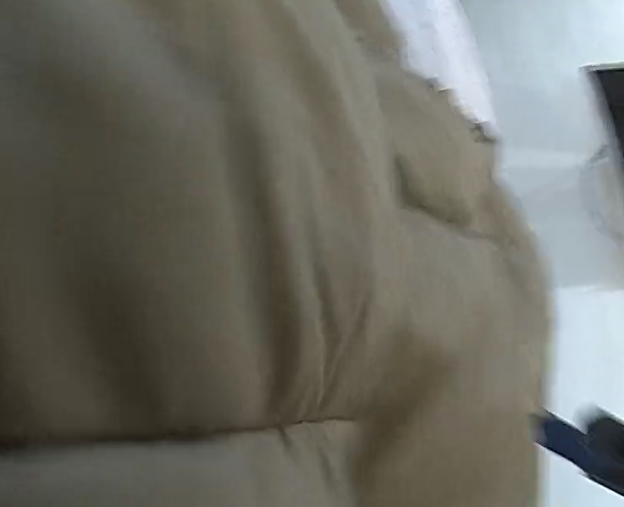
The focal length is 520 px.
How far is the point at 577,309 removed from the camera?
59.54 inches

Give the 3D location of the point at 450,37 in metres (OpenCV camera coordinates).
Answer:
(0.254, -0.378, 0.835)

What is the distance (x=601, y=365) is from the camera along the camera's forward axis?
4.781ft

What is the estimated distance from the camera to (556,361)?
4.988 ft

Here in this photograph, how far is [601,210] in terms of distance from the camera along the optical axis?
1.505 meters

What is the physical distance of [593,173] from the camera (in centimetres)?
152.4

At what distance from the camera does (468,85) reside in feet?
2.712

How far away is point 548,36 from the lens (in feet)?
5.251

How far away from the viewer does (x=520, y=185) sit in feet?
5.366

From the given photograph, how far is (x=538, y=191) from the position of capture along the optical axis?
160.7cm

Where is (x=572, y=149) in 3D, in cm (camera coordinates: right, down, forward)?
(86.9, -38.1, 156.1)
